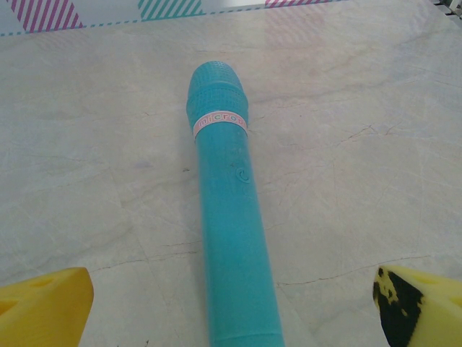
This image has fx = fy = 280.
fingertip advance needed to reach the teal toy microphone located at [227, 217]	5 cm
